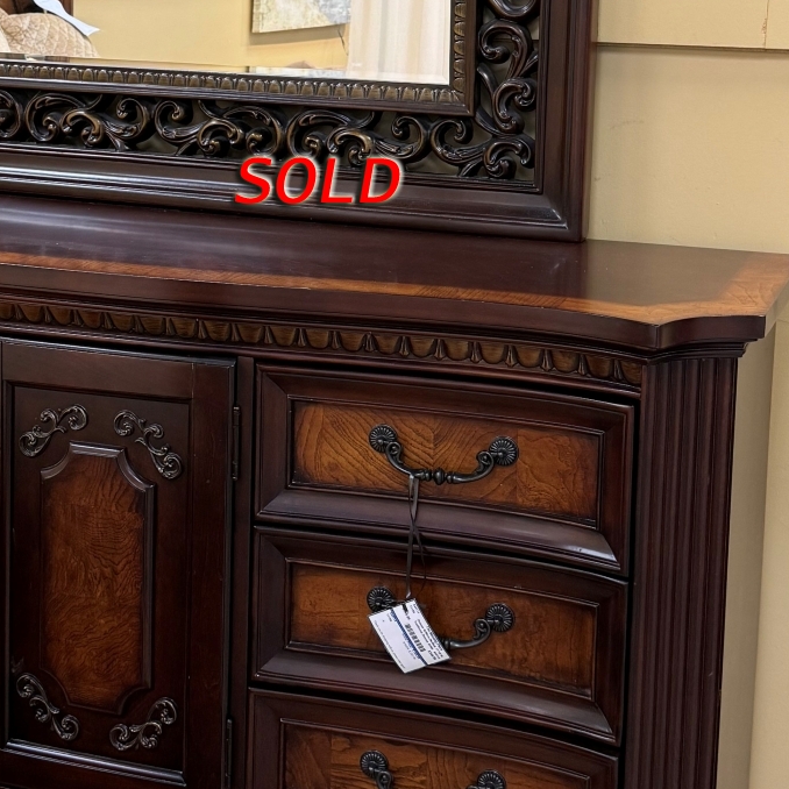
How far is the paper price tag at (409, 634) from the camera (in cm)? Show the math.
Edge pixels: (389, 605), (427, 667)
Physical size ≈ 8.3 cm
Size in pixels = sqrt((427 - 389)^2 + (667 - 605)^2) = 73 px
Focal length ≈ 1520 px
Depth = focal length * physical size / size in pixels = 1520 * 8.3 / 73 = 172.8 cm
